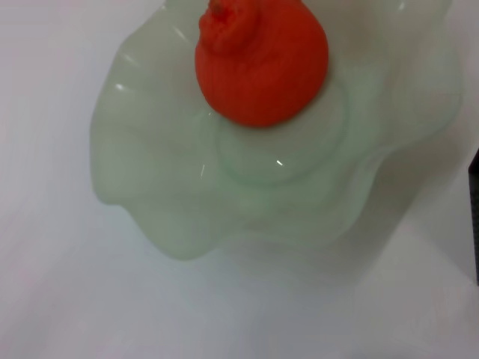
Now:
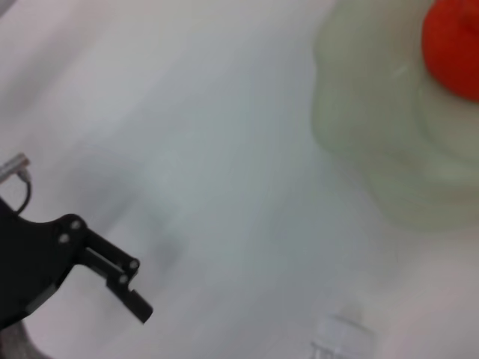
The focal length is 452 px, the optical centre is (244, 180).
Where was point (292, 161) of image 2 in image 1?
[115, 235]
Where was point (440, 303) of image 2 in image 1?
[268, 341]
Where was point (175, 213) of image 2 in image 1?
[2, 328]
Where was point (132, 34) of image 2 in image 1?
out of view
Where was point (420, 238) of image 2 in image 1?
[240, 275]
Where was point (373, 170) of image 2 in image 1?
[188, 219]
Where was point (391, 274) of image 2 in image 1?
[217, 324]
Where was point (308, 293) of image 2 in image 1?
out of view
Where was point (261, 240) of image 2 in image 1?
[88, 330]
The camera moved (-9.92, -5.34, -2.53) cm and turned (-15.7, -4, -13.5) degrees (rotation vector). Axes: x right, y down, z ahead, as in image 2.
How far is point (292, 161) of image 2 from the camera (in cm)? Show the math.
In image 1: (115, 235)
Lens distortion: small
Corrected for the turn = (115, 235) rotated by (15.7, 4, 13.5) degrees = (152, 84)
Disparity in x = 152 - 292 = -140 px
Pixels from centre = 152 - 244 = -92 px
Depth = (focal length * move right - pixels from centre * move ahead) / disparity = (452 * (-9.92) - (-92) * (-2.53)) / (-140) = (-4483.84 - 232.76) / (-140) = -4716.6 / (-140) = 33.7 cm
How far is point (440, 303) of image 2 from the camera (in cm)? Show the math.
In image 1: (268, 341)
Lens distortion: small
Corrected for the turn = (268, 341) rotated by (15.7, 4, 13.5) degrees = (275, 217)
Disparity in x = 275 - 440 = -165 px
Pixels from centre = 275 - 244 = 31 px
Depth = (focal length * move right - pixels from centre * move ahead) / disparity = (452 * (-9.92) - 31 * (-2.53)) / (-165) = (-4483.84 - (-78.43)) / (-165) = -4405.41 / (-165) = 26.7 cm
